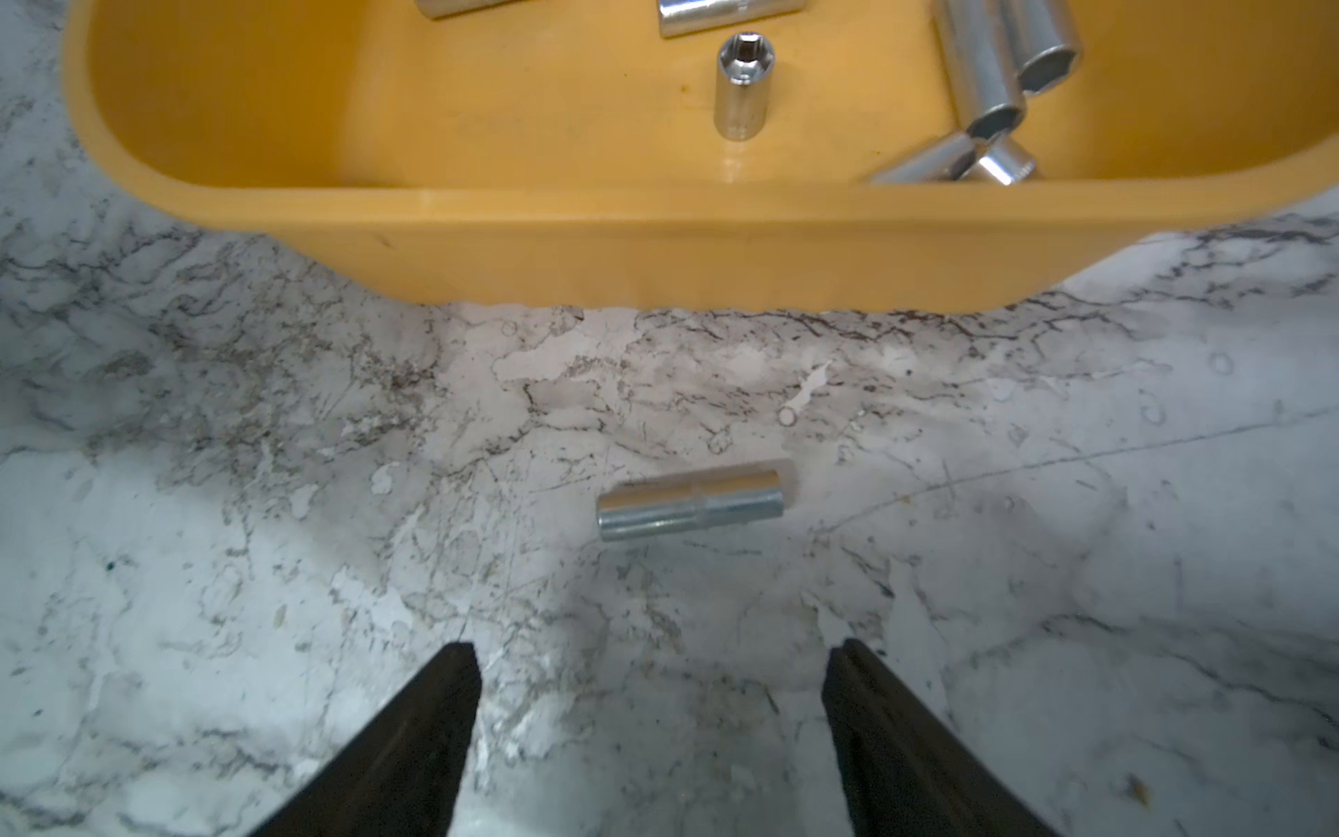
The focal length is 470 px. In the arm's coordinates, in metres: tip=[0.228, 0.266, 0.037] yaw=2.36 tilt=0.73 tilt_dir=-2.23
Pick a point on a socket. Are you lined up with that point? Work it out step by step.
Socket: at (692, 499)
Spot straight below the gripper: (667, 648)
Error right in the picture ≈ 0.007 m
Error up in the picture ≈ 0.034 m
Picture right, in the arm's axes = (cos(yaw), sin(yaw)) = (cos(2.36), sin(2.36)) = (-0.710, 0.704)
Picture up, in the arm's axes = (-sin(yaw), cos(yaw)) = (-0.704, -0.710)
Move = error right × picture right + error up × picture up = 0.007 × (-0.710, 0.704) + 0.034 × (-0.704, -0.710) = (-0.029, -0.019) m
Target = tip + move = (0.228, 0.266) + (-0.029, -0.019) = (0.199, 0.247) m
Distance to move = √((-0.029)² + (-0.019)²) = 0.035 m
Lined up (within 0.02 m)? 0.035 ≥ 0.02, so no
